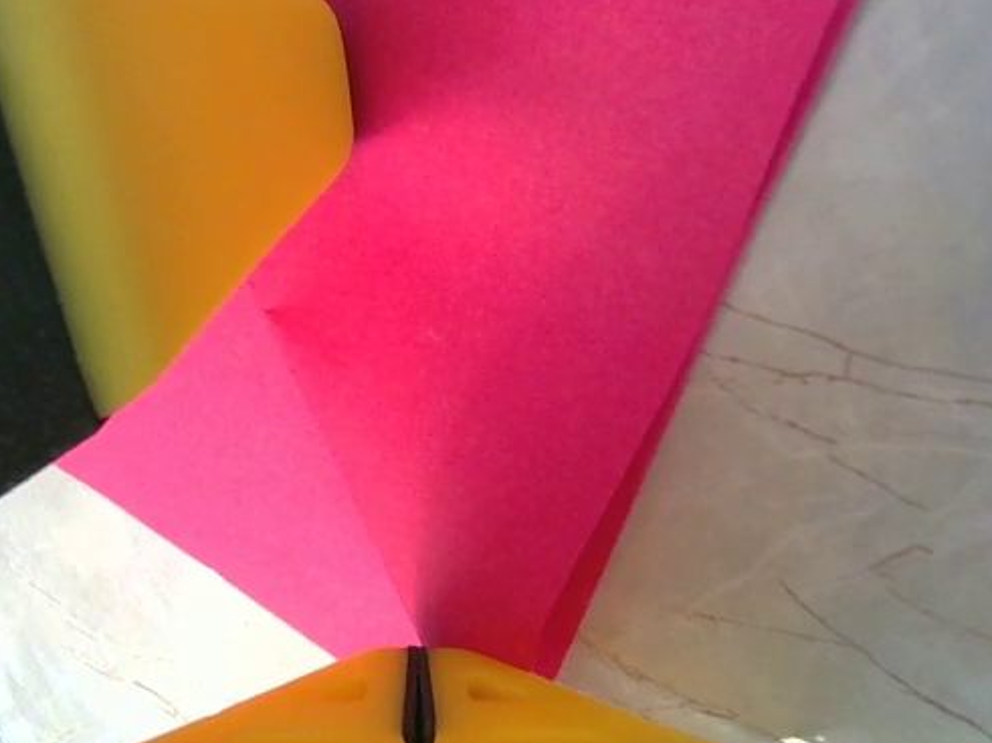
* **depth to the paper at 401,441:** 9 cm
